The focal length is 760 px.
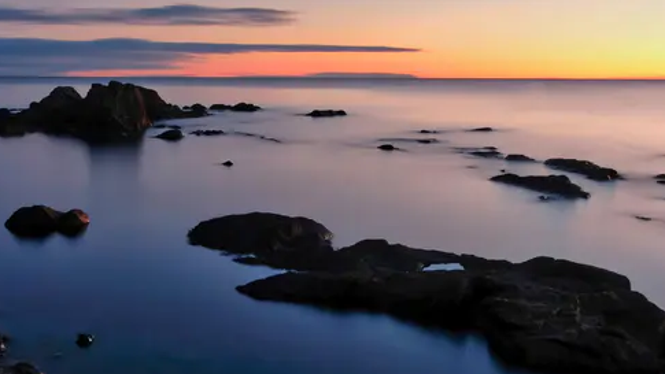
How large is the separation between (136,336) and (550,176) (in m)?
42.0

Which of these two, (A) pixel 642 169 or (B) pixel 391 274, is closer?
(B) pixel 391 274

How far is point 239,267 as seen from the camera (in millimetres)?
33568

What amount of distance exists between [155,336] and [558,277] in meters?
14.3

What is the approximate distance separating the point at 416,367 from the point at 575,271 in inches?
320

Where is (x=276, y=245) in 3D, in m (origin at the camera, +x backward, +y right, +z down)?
(-35.35, -2.61, 2.76)

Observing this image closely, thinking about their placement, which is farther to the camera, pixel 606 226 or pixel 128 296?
pixel 606 226

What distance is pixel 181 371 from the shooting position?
21.5 metres

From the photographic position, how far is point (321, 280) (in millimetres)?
28977

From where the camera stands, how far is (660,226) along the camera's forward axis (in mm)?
45270

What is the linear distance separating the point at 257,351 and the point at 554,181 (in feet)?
128

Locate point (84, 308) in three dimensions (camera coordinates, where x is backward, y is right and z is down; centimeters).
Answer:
(-2728, -894, 441)

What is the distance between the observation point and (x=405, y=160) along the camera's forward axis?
7873 centimetres

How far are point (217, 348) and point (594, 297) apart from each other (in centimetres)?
1238

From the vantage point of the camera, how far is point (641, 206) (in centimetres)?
5200

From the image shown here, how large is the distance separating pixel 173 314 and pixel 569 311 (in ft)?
44.7

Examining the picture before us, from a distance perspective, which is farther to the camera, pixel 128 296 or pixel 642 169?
pixel 642 169

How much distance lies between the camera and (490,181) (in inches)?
2465

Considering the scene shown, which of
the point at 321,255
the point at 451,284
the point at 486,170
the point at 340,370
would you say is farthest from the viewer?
the point at 486,170

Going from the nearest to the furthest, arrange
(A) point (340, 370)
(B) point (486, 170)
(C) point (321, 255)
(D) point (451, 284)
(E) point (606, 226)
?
(A) point (340, 370)
(D) point (451, 284)
(C) point (321, 255)
(E) point (606, 226)
(B) point (486, 170)

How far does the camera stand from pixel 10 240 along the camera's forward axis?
38.3m

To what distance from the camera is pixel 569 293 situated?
2566cm

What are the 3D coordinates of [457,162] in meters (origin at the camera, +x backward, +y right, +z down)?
(-76.87, 12.57, -2.44)
